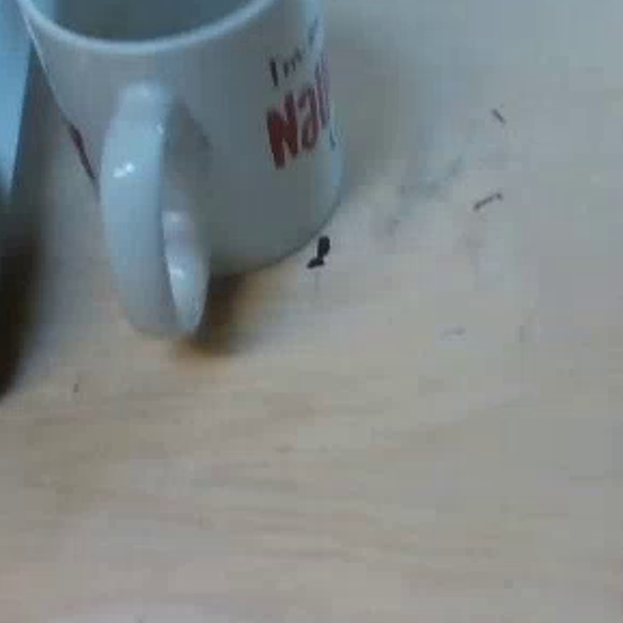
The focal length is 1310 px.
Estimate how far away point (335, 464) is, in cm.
37.2
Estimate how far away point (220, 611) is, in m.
0.352
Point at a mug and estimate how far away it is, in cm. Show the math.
Location: (218, 134)
Edge pixels: (69, 128), (324, 40)
Span in the image = sqrt((324 - 69)^2 + (128 - 40)^2) = 270 px
True span: about 7.6 cm
Distance from the camera = focal length * true span / span in the image = 1310 * 7.6 / 270 = 36.9 cm
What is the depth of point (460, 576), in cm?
34.8
